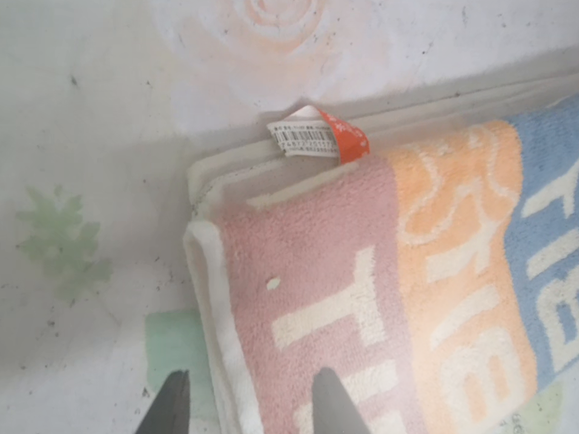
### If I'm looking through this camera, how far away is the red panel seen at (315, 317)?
Approximately 0.14 metres.

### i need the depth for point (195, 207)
Looks like 0.14 metres.

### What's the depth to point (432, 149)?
About 0.15 metres.

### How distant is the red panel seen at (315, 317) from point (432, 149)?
~0.07 metres

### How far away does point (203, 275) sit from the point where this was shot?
Somewhere near 0.12 metres.

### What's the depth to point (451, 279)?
Maybe 0.17 metres.

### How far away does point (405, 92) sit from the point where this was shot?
Approximately 0.18 metres.

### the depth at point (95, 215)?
Approximately 0.13 metres.

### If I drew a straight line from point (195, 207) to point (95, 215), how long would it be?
My estimate is 0.03 metres.

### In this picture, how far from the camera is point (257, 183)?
Around 0.15 metres.

